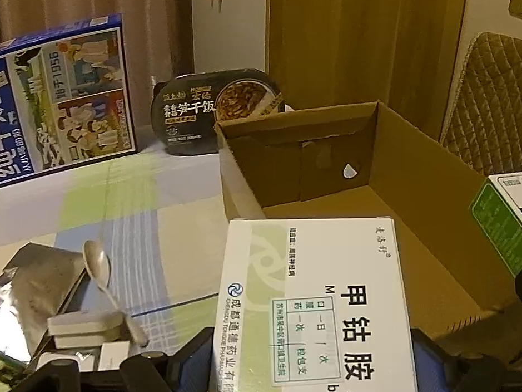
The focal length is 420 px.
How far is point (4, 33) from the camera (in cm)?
100.4
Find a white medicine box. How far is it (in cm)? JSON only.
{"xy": [322, 327], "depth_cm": 13.8}
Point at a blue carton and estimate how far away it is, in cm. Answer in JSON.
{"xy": [44, 104], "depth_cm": 51.3}
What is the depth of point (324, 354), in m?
0.131
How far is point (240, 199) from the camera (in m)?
0.377
